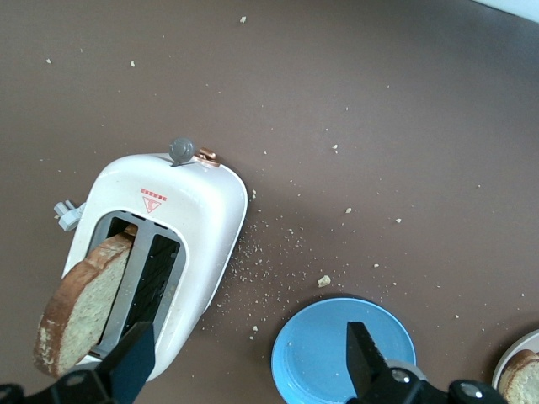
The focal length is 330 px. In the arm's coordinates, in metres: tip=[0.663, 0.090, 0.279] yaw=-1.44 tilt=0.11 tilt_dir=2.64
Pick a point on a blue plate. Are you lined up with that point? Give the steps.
Blue plate: pixel (309, 370)
Going straight down, the gripper lands at: (278, 214)
Error right in the picture ≈ 0.041 m
Error up in the picture ≈ -0.232 m
Picture right, in the arm's axes = (cos(yaw), sin(yaw)) = (cos(-1.44), sin(-1.44)) = (0.130, -0.991)
Picture up, in the arm's axes = (-sin(yaw), cos(yaw)) = (0.991, 0.130)
Move = error right × picture right + error up × picture up = 0.041 × (0.130, -0.991) + (-0.232) × (0.991, 0.130) = (-0.225, -0.071) m
Target = tip + move = (0.663, 0.090) + (-0.225, -0.071) = (0.438, 0.019) m
Length of the move = √((-0.225)² + (-0.071)²) = 0.236 m
Lined up (within 0.02 m)? 0.236 ≥ 0.02, so no
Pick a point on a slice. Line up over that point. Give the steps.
Slice: pixel (76, 315)
Going straight down, the gripper lands at: (278, 214)
Error right in the picture ≈ -0.143 m
Error up in the picture ≈ -0.032 m
Picture right, in the arm's axes = (cos(yaw), sin(yaw)) = (cos(-1.44), sin(-1.44)) = (0.130, -0.991)
Picture up, in the arm's axes = (-sin(yaw), cos(yaw)) = (0.991, 0.130)
Move = error right × picture right + error up × picture up = -0.143 × (0.130, -0.991) + (-0.032) × (0.991, 0.130) = (-0.050, 0.138) m
Target = tip + move = (0.663, 0.090) + (-0.050, 0.138) = (0.613, 0.228) m
Length of the move = √((-0.050)² + 0.138²) = 0.147 m
Lined up already (within 0.02 m)? 0.147 ≥ 0.02, so no
